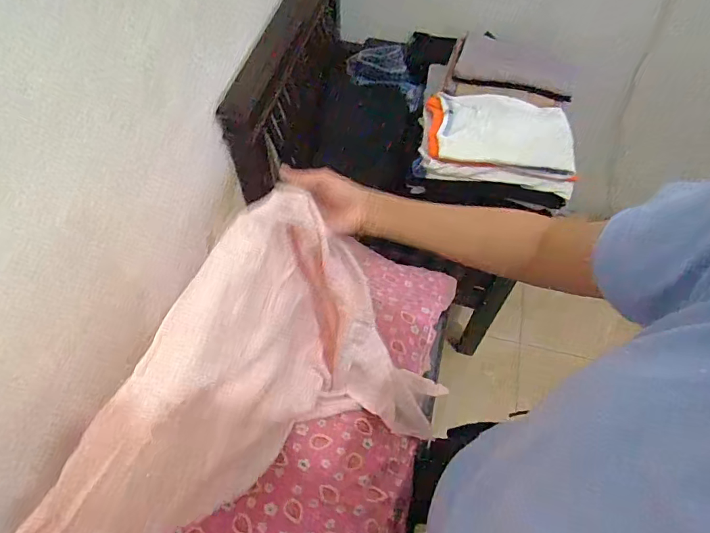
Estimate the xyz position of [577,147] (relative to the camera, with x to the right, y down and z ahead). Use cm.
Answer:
(44.3, -23.7, 94.5)

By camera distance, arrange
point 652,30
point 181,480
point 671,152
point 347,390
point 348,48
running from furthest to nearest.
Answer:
point 348,48 → point 652,30 → point 671,152 → point 347,390 → point 181,480

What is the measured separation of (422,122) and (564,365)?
0.83 meters

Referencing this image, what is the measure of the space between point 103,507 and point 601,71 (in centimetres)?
129.0

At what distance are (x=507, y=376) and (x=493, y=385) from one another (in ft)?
0.16

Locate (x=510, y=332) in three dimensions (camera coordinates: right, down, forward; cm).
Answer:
(48.1, 20.3, 146.2)

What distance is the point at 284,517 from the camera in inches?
26.37

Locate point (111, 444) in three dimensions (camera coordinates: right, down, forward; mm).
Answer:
(-224, 163, 438)

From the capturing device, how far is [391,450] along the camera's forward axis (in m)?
0.76

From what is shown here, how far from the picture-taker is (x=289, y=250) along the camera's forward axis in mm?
599

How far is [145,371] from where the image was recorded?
0.47m

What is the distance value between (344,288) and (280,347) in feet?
0.38

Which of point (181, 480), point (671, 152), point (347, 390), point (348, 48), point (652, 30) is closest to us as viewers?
point (181, 480)

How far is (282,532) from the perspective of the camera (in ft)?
2.17

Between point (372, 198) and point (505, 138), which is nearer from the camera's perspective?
point (372, 198)

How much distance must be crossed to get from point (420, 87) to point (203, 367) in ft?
3.42

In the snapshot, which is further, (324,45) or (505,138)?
(324,45)

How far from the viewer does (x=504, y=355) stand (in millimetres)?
1461

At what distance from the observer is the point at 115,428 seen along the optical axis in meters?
0.45

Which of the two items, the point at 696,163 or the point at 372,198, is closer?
the point at 372,198

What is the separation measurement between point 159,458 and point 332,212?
32.4 centimetres

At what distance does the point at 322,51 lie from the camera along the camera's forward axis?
4.346 feet

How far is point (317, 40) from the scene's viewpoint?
4.351 ft
